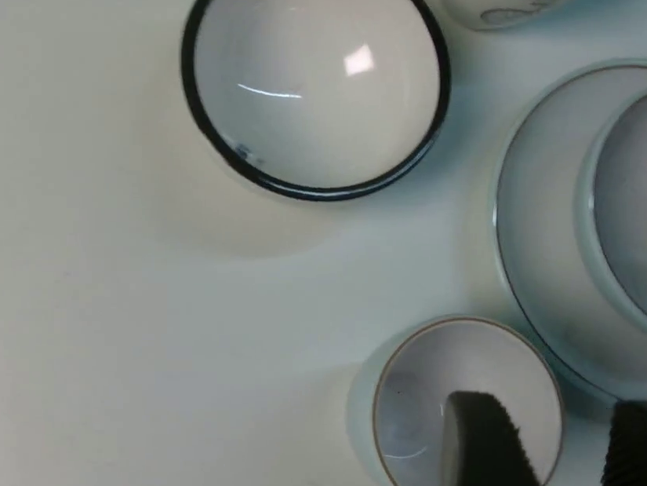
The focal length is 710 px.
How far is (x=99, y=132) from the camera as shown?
1.045ft

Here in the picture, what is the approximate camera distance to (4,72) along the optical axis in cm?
31.5

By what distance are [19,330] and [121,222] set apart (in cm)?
6.2

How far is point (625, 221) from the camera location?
0.36 metres

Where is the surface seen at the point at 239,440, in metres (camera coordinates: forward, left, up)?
(0.302, 0.036, -0.085)

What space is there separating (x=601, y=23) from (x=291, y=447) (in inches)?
11.17

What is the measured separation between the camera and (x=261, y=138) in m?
0.32

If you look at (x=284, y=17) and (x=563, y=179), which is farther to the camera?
(x=563, y=179)

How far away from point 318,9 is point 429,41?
0.05m

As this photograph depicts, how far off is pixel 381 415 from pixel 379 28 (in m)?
0.17

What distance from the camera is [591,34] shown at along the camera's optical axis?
0.40 meters

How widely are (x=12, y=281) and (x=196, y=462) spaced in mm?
109

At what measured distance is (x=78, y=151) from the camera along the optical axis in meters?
0.31

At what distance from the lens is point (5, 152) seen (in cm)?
30.6

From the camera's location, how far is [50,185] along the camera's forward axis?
12.11 inches

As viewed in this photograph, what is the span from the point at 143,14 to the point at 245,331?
158mm

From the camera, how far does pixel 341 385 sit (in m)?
0.32

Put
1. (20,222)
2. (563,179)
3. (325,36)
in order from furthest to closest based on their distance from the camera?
(563,179) > (325,36) > (20,222)

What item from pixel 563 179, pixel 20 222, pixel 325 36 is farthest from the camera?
pixel 563 179

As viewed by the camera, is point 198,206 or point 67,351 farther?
point 198,206

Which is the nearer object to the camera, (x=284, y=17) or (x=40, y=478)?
(x=40, y=478)

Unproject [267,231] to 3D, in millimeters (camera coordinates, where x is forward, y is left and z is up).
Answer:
(327, 26, 5)

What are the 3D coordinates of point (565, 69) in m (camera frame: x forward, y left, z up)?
(0.388, -0.129, 0.092)
